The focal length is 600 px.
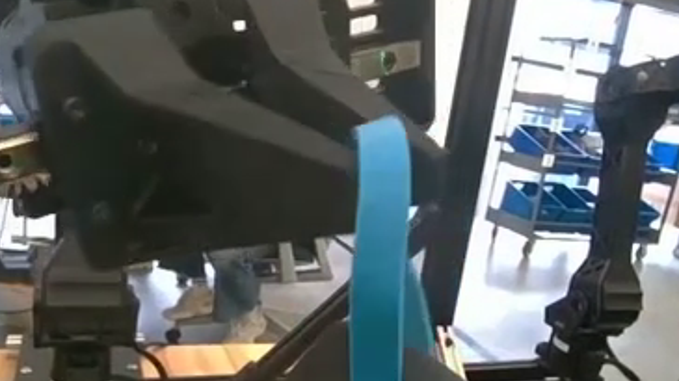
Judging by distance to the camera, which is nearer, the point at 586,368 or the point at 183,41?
the point at 183,41

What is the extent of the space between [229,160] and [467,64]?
0.53 metres

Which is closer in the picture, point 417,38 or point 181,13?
point 181,13

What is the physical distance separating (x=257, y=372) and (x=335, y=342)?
540 millimetres

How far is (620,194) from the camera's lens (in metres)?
0.71

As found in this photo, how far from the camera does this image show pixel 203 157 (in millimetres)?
123

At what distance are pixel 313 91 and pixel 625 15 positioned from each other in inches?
220.33

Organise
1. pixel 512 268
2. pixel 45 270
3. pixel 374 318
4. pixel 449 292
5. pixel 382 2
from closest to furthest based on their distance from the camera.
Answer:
pixel 374 318 < pixel 382 2 < pixel 45 270 < pixel 449 292 < pixel 512 268

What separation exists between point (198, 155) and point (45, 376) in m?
0.56

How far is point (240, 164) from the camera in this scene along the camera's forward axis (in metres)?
0.12

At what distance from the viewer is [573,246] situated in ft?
15.93

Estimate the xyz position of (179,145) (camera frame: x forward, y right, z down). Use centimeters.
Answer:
(12.6, -3.4, -0.9)

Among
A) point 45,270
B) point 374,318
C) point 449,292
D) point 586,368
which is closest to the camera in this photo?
point 374,318

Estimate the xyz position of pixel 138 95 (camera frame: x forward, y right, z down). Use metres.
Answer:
(0.125, -0.042, -0.020)

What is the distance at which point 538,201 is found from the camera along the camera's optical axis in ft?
15.16

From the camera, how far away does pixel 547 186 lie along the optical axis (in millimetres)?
4650

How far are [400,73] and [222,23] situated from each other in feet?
0.23

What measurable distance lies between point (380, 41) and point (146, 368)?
1.953 feet

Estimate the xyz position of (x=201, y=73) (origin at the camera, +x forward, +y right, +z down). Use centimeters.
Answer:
(16.8, -3.8, -3.2)

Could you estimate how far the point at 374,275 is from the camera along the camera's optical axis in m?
0.07

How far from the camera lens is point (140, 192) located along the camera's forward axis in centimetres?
14.3

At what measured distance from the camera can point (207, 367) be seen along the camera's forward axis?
0.70m

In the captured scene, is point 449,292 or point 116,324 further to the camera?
point 449,292
